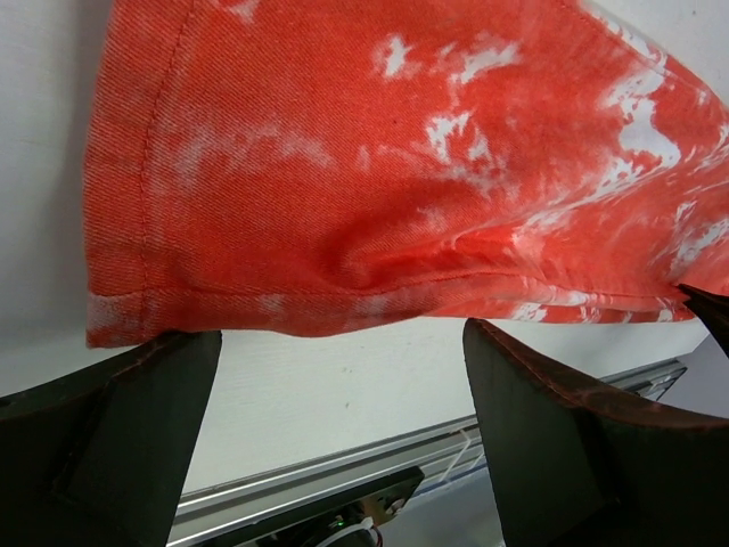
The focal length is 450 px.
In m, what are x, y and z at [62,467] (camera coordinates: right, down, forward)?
(-0.048, 0.031, 0.072)

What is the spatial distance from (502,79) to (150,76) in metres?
0.119

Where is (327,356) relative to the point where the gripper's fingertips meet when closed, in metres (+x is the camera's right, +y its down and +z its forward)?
(-0.009, 0.021, 0.070)

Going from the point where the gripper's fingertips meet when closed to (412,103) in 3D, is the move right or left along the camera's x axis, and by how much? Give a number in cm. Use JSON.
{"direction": "right", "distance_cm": 2.4}

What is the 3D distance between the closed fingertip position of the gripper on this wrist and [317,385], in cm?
9.1

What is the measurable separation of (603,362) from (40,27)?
1.861 ft

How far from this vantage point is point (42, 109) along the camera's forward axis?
0.338 feet

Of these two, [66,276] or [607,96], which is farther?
[607,96]

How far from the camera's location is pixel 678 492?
0.054 metres

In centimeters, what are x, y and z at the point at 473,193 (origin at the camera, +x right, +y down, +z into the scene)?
(4.4, -3.1, 16.6)

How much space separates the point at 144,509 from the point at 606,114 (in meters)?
0.228

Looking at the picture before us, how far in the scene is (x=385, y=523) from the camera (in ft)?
1.447

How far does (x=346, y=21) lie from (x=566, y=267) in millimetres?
214

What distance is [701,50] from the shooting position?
0.235 m

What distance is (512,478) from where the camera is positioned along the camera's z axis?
105 mm

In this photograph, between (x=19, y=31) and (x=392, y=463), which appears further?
(x=392, y=463)

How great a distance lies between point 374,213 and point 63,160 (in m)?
0.091

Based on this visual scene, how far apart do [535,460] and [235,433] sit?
16.5 centimetres

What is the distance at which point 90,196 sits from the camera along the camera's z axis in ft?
0.349

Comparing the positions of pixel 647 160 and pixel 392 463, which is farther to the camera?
pixel 392 463

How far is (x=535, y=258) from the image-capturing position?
241 millimetres

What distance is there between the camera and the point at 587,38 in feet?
0.523

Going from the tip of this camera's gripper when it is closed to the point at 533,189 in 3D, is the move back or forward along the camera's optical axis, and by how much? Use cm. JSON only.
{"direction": "forward", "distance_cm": 2.9}

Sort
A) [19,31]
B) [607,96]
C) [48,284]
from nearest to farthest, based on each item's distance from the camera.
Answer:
[19,31]
[48,284]
[607,96]

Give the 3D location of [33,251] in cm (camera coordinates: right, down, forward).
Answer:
(-8.7, -0.7, 12.0)

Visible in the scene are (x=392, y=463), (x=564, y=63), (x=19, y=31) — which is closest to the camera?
(x=19, y=31)

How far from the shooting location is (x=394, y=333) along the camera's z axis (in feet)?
0.786
